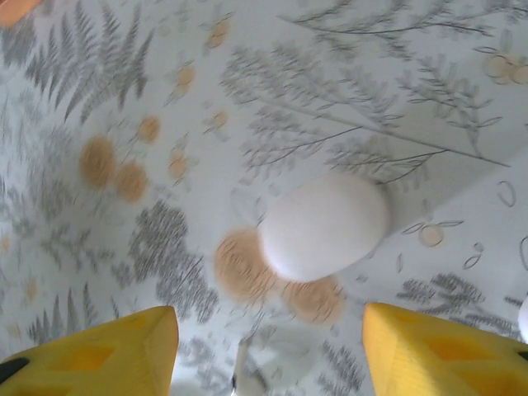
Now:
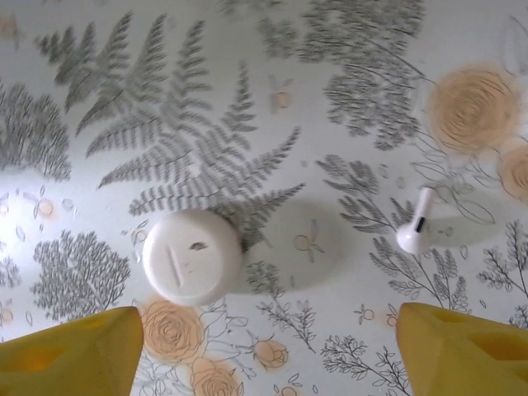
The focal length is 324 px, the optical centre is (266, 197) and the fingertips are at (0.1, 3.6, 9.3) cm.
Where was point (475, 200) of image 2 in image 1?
[282, 338]
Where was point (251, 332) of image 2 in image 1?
out of view
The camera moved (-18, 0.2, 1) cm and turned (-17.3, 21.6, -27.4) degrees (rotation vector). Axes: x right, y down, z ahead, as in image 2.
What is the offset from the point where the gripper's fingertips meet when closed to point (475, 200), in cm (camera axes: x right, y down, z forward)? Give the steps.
Same point in image 1: (282, 338)
Lens distortion: small
With the camera's turn undone = (282, 338) rotated by (17.3, -21.6, 27.4) degrees = (117, 204)
Disparity in x = 117 - 475 = -358 px
Pixels from centre = 117 - 266 = -149 px
Depth = (focal length * move right - pixels from centre * move ahead) / disparity = (324 * (-18) - (-149) * 1) / (-358) = (-5832 - (-149)) / (-358) = -5683 / (-358) = 15.9 cm
Right of the camera ≈ 10.4 cm
Down from the camera ≈ 0.2 cm
From the fingertips = (right, down, depth) - fingertips = (10.4, 0.2, 15.9) - (0.1, 3.6, 9.3) = (10.3, -3.4, 6.6) cm
Between the fingers? no
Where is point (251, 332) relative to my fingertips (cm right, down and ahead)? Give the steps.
Same point in image 1: out of view, so can't triangulate
Estimated depth ≈ 17.7 cm
Right of the camera = (x - centre x) * depth / focal length = (251 - 266) * 17.7 / 324 = -0.8 cm
Down from the camera = (y - centre y) * depth / focal length = (332 - 197) * 17.7 / 324 = 7.4 cm
From the fingertips = (right, down, depth) - fingertips = (-0.8, 7.4, 17.7) - (0.1, 3.6, 9.3) = (-0.9, 3.8, 8.4) cm
Between the fingers? no
